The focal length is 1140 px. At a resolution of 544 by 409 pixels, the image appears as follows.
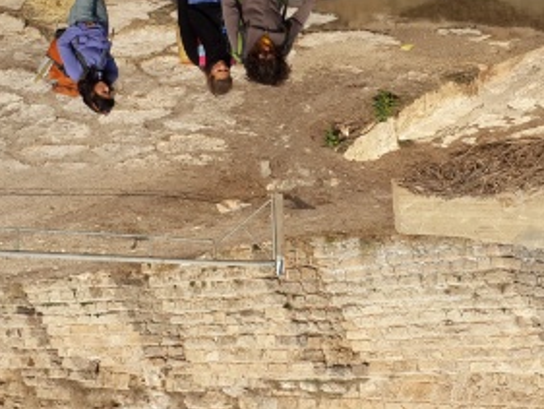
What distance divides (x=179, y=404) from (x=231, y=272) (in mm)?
1517

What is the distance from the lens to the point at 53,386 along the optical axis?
9.83 meters

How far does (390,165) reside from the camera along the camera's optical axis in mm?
7329

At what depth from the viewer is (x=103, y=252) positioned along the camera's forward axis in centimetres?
820

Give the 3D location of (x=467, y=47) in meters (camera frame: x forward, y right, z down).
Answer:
(6.16, 1.07, -0.86)

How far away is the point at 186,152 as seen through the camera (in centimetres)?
726

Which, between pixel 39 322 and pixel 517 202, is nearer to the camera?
pixel 517 202

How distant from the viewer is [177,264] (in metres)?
8.61

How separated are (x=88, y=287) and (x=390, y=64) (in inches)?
146

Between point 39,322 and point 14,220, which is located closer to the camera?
point 14,220

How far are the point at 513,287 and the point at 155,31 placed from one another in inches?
118

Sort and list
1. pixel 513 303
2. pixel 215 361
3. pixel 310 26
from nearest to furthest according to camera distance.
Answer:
pixel 310 26, pixel 513 303, pixel 215 361

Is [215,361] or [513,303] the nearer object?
[513,303]

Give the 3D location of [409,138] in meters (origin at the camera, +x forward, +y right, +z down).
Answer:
(6.93, 0.84, -0.40)

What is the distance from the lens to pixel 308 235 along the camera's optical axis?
321 inches

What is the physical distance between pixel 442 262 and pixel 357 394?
1424 millimetres

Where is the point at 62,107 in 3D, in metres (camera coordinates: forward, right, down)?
(6.90, -1.23, -0.58)

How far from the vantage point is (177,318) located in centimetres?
899

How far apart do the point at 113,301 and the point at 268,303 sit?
1.31m

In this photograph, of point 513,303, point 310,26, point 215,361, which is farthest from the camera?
point 215,361

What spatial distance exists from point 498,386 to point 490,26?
3081 mm

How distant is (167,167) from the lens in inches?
291

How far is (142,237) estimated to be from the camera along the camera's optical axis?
26.3ft
